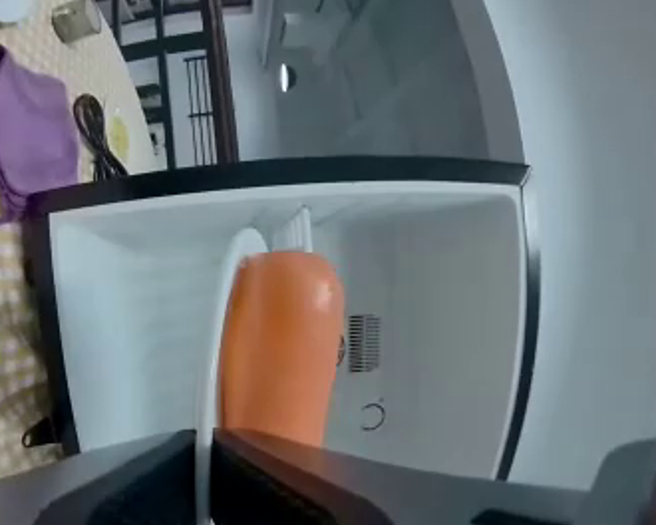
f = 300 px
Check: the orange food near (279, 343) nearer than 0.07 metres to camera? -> No.
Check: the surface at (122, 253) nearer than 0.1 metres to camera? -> No.
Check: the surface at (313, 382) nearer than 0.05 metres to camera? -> No.
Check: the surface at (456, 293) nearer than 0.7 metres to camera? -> Yes.
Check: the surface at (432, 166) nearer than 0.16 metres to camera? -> No.
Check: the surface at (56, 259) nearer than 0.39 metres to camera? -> Yes.
